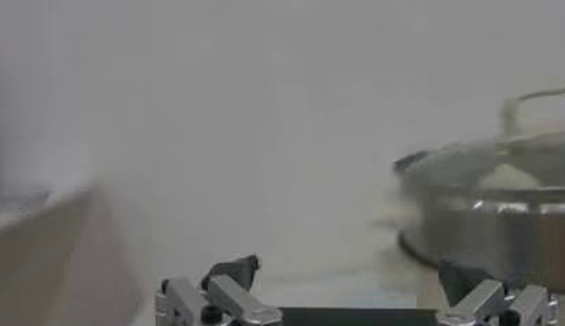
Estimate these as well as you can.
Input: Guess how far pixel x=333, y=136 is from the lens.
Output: 28.2 in.
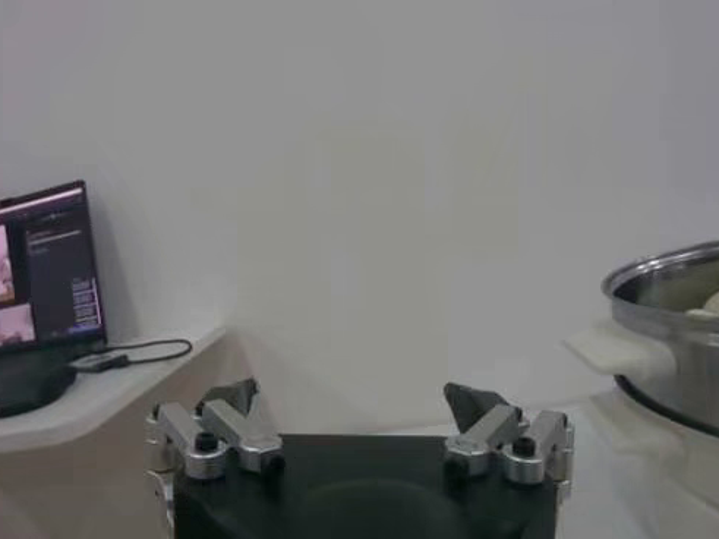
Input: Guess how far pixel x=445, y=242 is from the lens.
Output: 26.3 in.
